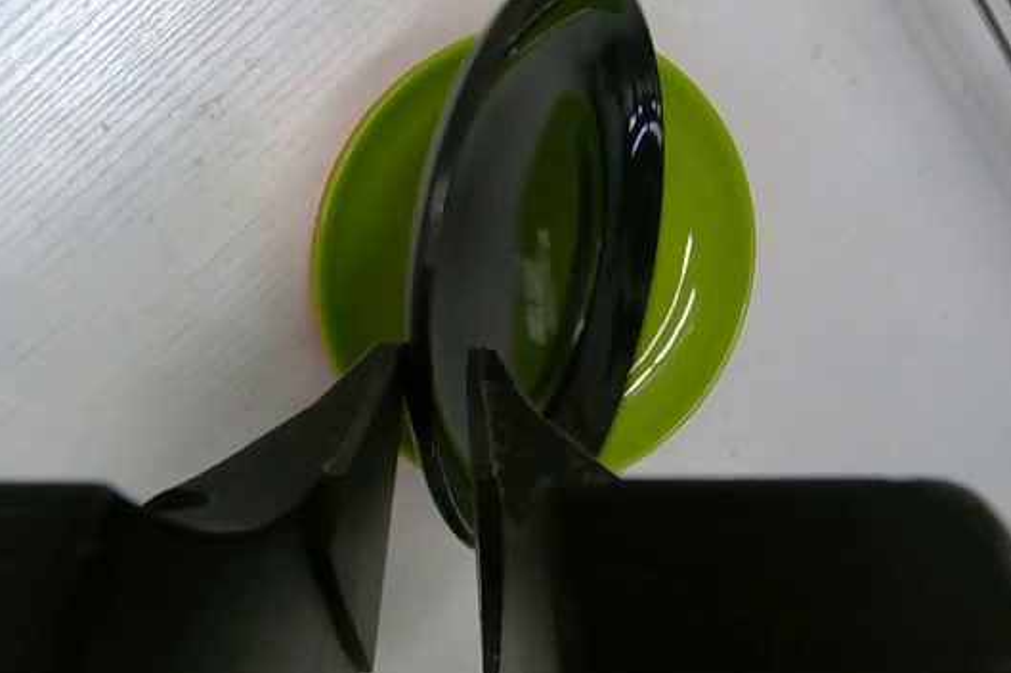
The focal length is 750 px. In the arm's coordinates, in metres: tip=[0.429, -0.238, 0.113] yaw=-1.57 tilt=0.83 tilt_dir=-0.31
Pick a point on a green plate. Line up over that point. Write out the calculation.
Green plate: at (365, 217)
Where the gripper would land: (424, 358)
Gap right in the image ~ 0.003 m
Gap up in the image ~ 0.027 m
Image right, in the arm's axes = (cos(yaw), sin(yaw)) = (cos(-1.57), sin(-1.57)) = (0.001, -1.000)
Image up, in the arm's axes = (-sin(yaw), cos(yaw)) = (1.000, 0.001)
Move = gap right * image right + gap up * image up = 0.003 * (0.001, -1.000) + 0.027 * (1.000, 0.001) = (0.027, -0.003) m
New position = tip + move = (0.429, -0.238) + (0.027, -0.003) = (0.456, -0.241) m
Distance to move = sqrt(0.027**2 + (-0.003)**2) = 0.027 m
Lined up to begin with (within 0.02 m)? 0.027 >= 0.02, so no
